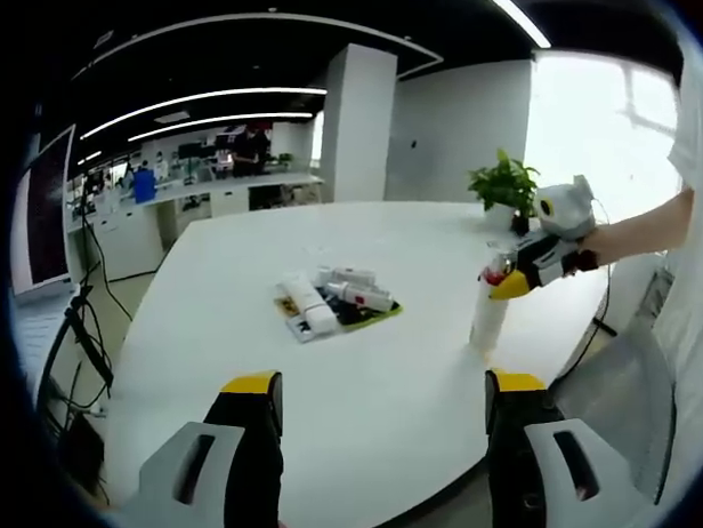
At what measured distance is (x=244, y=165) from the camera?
3.444 meters

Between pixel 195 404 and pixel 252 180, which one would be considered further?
pixel 252 180

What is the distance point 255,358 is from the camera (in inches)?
11.73

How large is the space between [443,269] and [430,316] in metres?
0.207

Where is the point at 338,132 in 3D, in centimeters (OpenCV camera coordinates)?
(-18.2, -150.9, 248.2)

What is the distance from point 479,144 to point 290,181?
7.004 feet

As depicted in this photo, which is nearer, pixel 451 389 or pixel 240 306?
pixel 451 389

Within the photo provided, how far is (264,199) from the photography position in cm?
299.5

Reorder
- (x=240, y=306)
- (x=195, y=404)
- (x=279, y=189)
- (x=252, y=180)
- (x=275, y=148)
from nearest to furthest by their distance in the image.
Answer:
(x=195, y=404) < (x=240, y=306) < (x=252, y=180) < (x=279, y=189) < (x=275, y=148)

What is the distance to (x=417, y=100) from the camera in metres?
2.821

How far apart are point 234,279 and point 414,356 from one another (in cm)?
40.1

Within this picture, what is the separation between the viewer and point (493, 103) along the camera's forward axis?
1892 millimetres

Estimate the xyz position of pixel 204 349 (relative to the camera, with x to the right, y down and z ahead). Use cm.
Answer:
(-22.5, 12.4, 30.0)

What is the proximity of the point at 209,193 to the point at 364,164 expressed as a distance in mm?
1823

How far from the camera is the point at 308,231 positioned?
2.612ft

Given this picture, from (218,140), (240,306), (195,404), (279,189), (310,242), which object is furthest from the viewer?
(218,140)

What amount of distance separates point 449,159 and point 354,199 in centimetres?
130.2

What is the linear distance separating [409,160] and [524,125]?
1768 mm

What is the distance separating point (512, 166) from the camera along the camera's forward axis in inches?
34.51

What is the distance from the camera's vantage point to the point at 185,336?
316 mm

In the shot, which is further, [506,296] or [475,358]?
[475,358]

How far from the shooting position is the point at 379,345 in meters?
0.334

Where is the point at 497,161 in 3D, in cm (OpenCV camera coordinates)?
(152.8, -112.2, 208.4)
